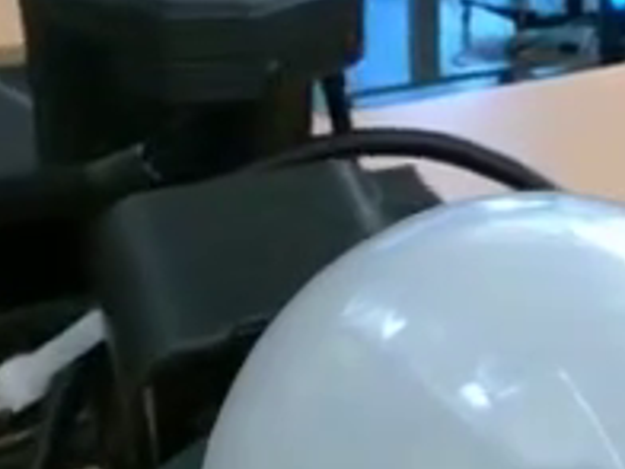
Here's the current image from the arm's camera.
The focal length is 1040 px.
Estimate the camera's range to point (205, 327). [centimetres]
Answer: That's 14.8 cm.
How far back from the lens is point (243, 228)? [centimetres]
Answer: About 16.1 cm.
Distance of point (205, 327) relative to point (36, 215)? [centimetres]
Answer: About 9.9 cm apart.
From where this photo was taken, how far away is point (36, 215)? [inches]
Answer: Point (36, 215) sits about 9.3 in away.
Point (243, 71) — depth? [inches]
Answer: About 7.9 in from the camera.
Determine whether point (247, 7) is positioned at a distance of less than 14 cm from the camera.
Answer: No.
